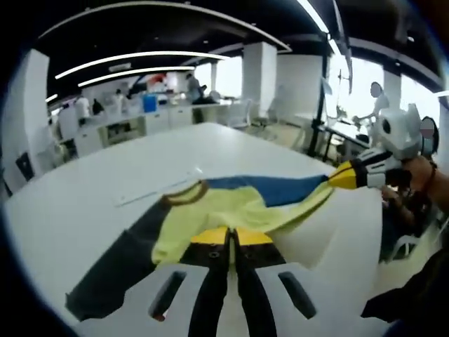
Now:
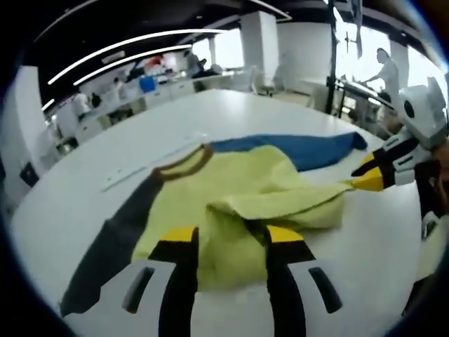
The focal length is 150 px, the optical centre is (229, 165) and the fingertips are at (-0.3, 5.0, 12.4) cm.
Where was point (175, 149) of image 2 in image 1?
[178, 181]
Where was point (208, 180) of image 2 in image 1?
[205, 208]
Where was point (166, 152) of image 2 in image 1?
[171, 183]
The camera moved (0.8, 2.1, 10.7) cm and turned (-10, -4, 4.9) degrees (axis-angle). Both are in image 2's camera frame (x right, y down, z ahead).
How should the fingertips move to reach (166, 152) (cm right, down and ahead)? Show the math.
Match in image 1: (171, 183)
Lens distortion: small
With the camera's turn undone = (171, 183) rotated by (10, 4, -4.9) degrees = (184, 161)
Parallax in x = 184 - 166 = 18 px
Pixels from centre = 184 - 229 = -45 px
Depth = (focal length · move right - pixels from centre · move ahead) / parallax = (150 · 0.8 - (-45) · 10.7) / 18 = (120 - (-481.5)) / 18 = 601.5 / 18 = 33.4 cm
Right of the camera ≈ -15.1 cm
Down from the camera ≈ -3.1 cm
Offset = (right, down, depth) - fingertips = (-15.1, -3.1, 33.4) - (-0.3, 5.0, 12.4) = (-14.8, -8.1, 21.0) cm
Would closing now pinch that exact spot? no
